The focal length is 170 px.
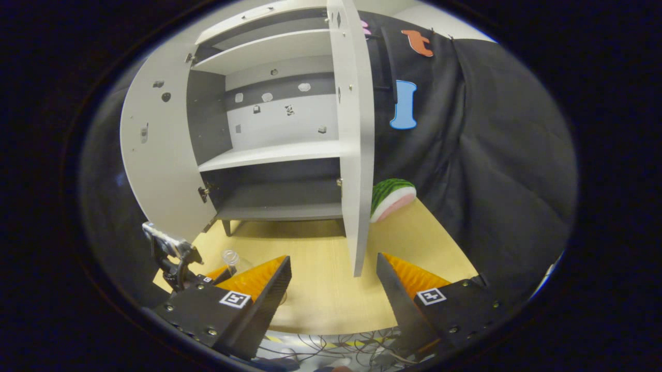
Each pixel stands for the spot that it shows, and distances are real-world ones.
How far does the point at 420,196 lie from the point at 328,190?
599 mm

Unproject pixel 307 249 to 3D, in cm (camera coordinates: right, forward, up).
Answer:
(-8.4, 53.4, -23.3)

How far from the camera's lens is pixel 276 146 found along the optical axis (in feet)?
1.874

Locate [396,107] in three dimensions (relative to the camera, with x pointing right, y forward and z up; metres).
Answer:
(0.301, 0.635, 0.438)

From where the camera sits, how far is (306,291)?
0.379 m

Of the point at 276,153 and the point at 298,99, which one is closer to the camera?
the point at 276,153

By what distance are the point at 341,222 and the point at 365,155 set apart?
512 millimetres

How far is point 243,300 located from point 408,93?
89.7 cm

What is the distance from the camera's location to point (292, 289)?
1.265 ft

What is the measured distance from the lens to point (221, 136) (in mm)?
540

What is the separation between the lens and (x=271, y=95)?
541 millimetres

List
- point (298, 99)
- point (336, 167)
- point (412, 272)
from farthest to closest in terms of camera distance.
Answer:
point (336, 167) > point (298, 99) > point (412, 272)

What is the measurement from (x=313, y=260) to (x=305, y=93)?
0.701 metres

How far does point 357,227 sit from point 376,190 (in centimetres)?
41.1

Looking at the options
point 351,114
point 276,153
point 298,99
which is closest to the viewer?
point 351,114

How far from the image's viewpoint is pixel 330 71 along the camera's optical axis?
0.504m

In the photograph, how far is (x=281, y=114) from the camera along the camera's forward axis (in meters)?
0.588

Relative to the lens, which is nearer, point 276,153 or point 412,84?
point 276,153

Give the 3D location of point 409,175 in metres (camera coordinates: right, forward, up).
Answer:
(0.422, 0.818, 0.087)

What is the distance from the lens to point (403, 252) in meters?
0.473

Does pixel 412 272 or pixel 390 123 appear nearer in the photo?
pixel 412 272

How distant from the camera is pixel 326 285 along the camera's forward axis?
0.396 meters

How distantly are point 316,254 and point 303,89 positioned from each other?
0.706 m
